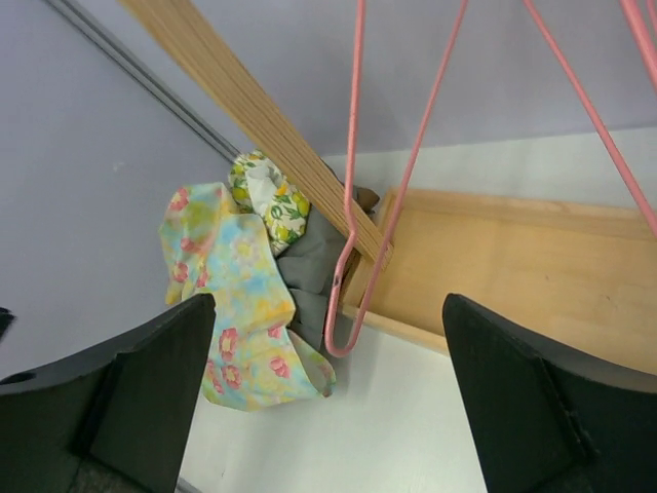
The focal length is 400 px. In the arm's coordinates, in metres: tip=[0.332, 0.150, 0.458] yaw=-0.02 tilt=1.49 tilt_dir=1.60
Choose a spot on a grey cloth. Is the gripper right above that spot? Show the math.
Grey cloth: pixel (306, 264)
Where the gripper would land: (528, 454)
Offset right in the picture ≈ -0.205 m
Offset up in the picture ≈ 0.238 m
Picture right, in the arm's axes = (cos(yaw), sin(yaw)) = (cos(-0.02), sin(-0.02)) = (1.000, -0.020)
Picture up, in the arm's axes = (-sin(yaw), cos(yaw)) = (0.020, 1.000)
Move = offset right × picture right + offset up × picture up = -0.205 × (1.000, -0.020) + 0.238 × (0.020, 1.000) = (-0.200, 0.242) m
Goal = tip + move = (0.332, 0.150) + (-0.200, 0.242) = (0.132, 0.392) m
Length of the move = √((-0.200)² + 0.242²) = 0.314 m
Lined up (within 0.02 m)? 0.314 ≥ 0.02, so no
